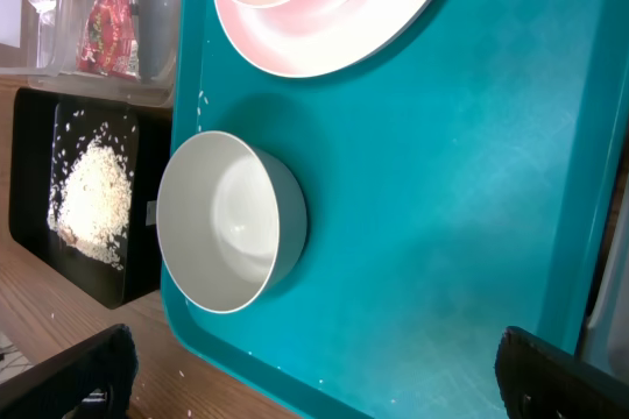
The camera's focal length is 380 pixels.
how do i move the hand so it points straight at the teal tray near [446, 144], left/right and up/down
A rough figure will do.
right 3 inches and up 1 inch

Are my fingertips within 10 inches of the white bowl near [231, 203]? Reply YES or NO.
YES

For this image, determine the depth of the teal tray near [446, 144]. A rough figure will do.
8 inches

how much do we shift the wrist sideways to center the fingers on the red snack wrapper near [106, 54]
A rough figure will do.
left 8 inches

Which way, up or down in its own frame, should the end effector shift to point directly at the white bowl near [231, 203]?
down

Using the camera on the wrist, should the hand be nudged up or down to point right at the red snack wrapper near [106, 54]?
up

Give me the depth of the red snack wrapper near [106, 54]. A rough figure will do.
14 inches

